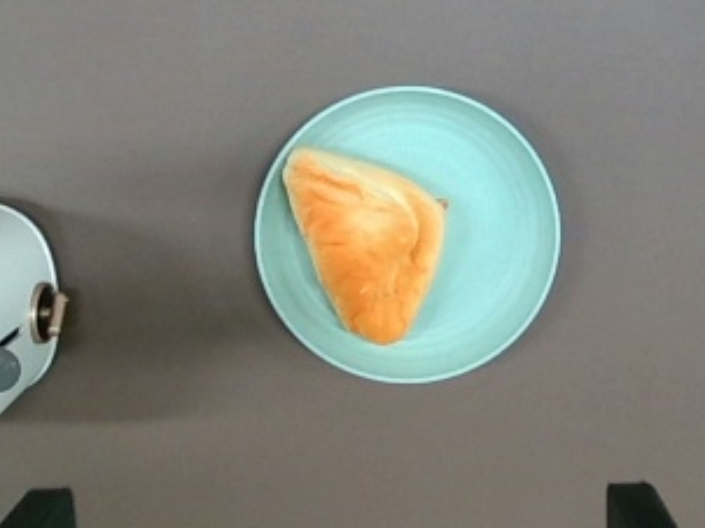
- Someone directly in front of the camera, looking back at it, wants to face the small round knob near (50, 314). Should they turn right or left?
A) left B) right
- B
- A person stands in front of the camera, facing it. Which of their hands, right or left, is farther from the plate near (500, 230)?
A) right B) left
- A
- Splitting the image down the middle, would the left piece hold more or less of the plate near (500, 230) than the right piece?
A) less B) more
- A
